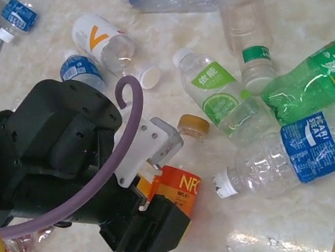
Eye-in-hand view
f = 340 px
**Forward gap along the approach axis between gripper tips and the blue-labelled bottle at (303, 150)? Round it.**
22 centimetres

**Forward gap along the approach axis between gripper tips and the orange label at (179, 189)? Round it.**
25 centimetres

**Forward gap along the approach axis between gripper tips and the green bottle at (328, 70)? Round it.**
27 centimetres

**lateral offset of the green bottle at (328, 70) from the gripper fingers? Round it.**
Right 17 centimetres

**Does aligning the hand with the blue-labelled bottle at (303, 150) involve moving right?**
Yes

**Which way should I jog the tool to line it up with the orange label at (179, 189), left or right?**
Right

